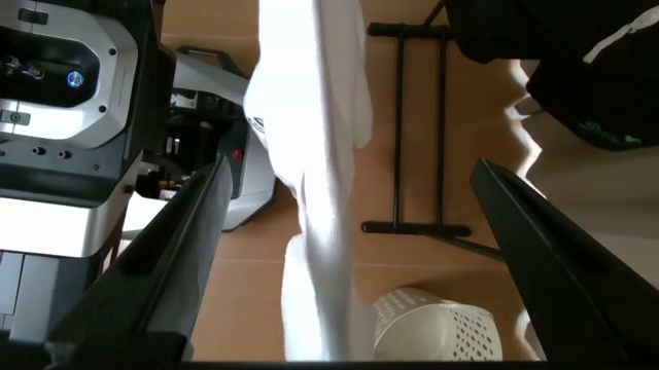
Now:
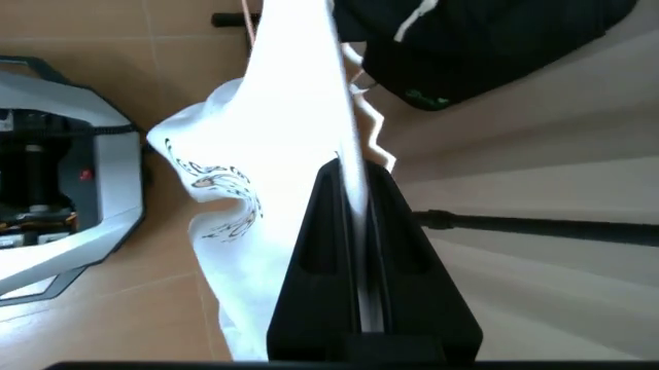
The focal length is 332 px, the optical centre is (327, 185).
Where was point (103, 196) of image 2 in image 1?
[245, 175]
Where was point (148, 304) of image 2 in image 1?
[258, 279]
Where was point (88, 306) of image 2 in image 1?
[213, 265]
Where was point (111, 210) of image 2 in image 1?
[249, 188]
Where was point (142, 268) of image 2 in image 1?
[261, 245]
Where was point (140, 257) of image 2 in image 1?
[261, 235]
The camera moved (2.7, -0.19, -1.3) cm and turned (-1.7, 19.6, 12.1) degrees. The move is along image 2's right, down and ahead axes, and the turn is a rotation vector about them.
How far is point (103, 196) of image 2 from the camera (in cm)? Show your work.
Match in image 1: (245, 175)
Lens distortion: small
With the camera's turn undone = (245, 175) rotated by (1.7, -19.6, -12.1) degrees = (107, 196)
Disparity in x = 107 - 103 = 4 px, too small to triangulate
Depth ≈ 84.5 cm
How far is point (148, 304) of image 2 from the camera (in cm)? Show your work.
Match in image 1: (258, 279)
Lens distortion: small
With the camera's turn undone = (258, 279) rotated by (1.7, -19.6, -12.1) degrees = (152, 307)
Disparity in x = 152 - 148 = 4 px, too small to triangulate
Depth ≈ 108.8 cm
